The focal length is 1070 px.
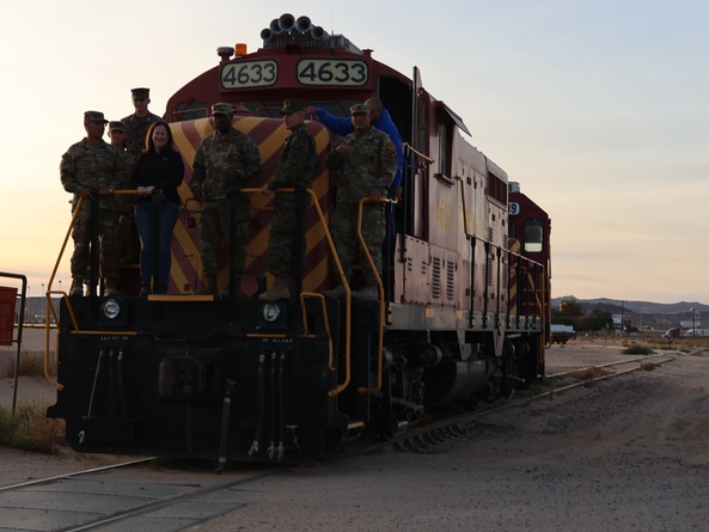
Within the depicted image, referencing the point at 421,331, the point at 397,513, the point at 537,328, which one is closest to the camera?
the point at 397,513

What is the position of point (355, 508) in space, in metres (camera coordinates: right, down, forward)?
(0.01, 1.81, 8.07)

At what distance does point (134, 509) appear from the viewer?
7.83 meters

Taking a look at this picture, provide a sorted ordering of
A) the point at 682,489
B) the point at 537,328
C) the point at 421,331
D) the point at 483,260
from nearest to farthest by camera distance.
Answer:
the point at 682,489 < the point at 421,331 < the point at 483,260 < the point at 537,328

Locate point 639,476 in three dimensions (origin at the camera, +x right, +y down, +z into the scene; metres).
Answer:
(2.66, 1.97, 10.19)

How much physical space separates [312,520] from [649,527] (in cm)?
232

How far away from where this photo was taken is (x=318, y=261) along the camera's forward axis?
10.1 m

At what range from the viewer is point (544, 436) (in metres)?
13.6

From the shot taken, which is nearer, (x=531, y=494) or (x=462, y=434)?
(x=531, y=494)

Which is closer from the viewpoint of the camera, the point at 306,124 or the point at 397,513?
the point at 397,513

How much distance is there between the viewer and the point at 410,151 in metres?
11.1

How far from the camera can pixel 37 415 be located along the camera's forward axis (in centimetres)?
1189

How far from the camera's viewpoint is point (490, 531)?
285 inches

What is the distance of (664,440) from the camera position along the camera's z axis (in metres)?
13.4

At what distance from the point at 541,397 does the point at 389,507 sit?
479 inches

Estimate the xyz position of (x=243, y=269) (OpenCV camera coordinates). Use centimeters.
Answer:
(-101, 3, 972)

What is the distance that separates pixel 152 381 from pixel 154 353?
0.84ft

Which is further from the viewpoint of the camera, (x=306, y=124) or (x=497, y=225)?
(x=497, y=225)

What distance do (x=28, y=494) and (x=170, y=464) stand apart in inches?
85.1

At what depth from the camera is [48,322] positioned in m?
10.1

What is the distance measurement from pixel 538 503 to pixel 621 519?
2.63 feet

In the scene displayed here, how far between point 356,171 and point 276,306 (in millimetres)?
1406

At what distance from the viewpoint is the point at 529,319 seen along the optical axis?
21.2 metres
